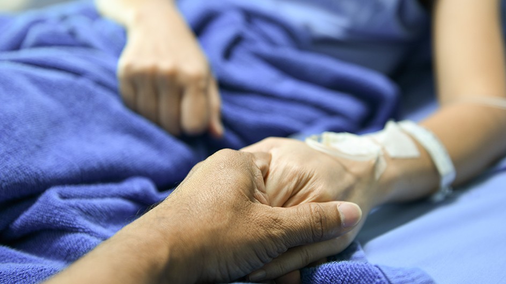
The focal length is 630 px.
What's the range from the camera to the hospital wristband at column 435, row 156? around 49.2 centimeters
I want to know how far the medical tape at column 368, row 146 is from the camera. around 46.1 centimeters
